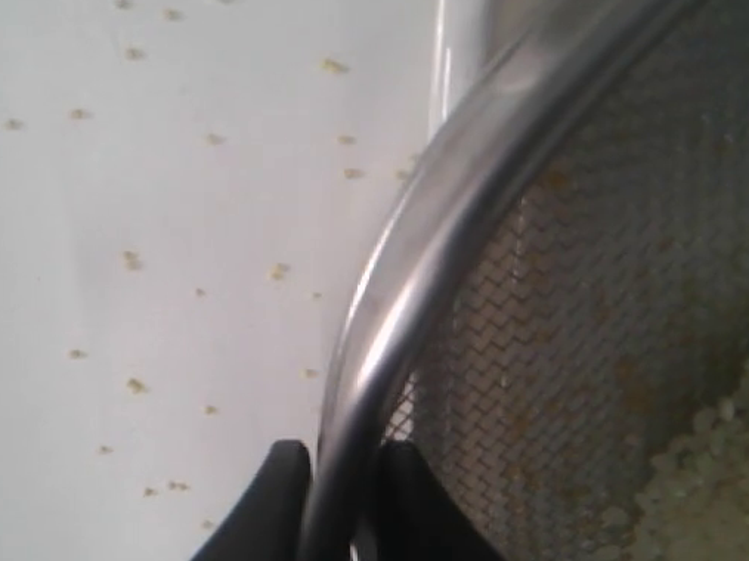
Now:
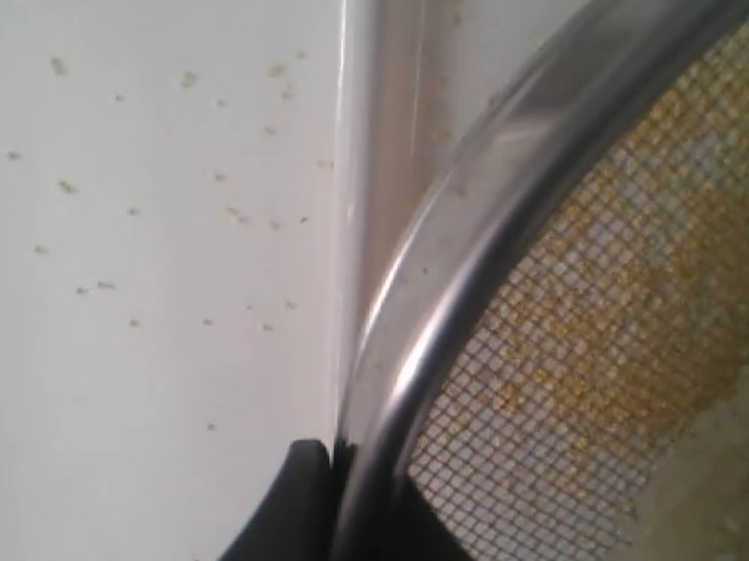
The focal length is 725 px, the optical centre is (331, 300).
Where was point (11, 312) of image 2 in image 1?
[73, 512]
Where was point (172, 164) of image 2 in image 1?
[257, 358]
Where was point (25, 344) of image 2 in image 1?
[90, 545]
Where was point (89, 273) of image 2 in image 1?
[161, 472]
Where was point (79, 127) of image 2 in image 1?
[150, 320]
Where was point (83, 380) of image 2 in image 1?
out of view
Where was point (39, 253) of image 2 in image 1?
[104, 451]
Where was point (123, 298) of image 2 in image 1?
[199, 498]
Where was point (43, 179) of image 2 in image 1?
[109, 375]
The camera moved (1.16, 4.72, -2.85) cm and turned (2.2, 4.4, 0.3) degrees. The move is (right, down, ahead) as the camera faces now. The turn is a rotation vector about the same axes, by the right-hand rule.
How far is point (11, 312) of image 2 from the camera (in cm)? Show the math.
Same point in image 1: (73, 512)
Lens distortion: small
Without the rotation = (73, 512) rotated by (-2.2, -4.4, -0.3) degrees = (6, 551)
Parallax in y = 551 - 312 = 239 px
Pixels from centre = 551 - 300 = 251 px
Depth = (focal length × move down - pixels from centre × move ahead) / parallax = (725 × 4.72 - 251 × (-2.85)) / 239 = (3422 - (-715.35)) / 239 = 4137.35 / 239 = 17.3 cm
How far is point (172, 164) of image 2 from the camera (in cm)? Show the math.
Same point in image 1: (257, 358)
Lens distortion: small
Without the rotation = (257, 358) rotated by (-2.2, -4.4, -0.3) degrees = (200, 387)
Parallax in y = 387 - 164 = 223 px
Pixels from centre = 387 - 300 = 87 px
Depth = (focal length × move down - pixels from centre × move ahead) / parallax = (725 × 4.72 - 87 × (-2.85)) / 223 = (3422 - (-247.95)) / 223 = 3669.95 / 223 = 16.5 cm
